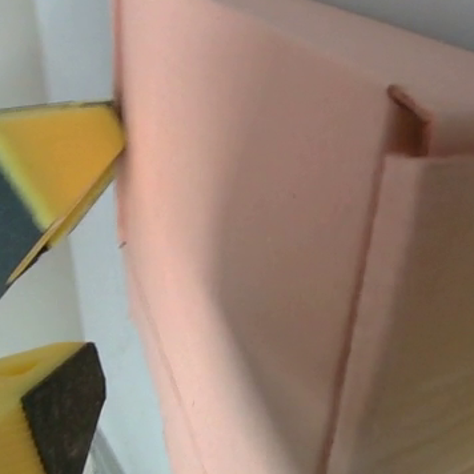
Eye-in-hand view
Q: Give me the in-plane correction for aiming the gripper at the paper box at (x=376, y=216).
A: Roughly 0.6 cm right and 4.4 cm up.
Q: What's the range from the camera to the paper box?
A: Close to 5.5 cm.
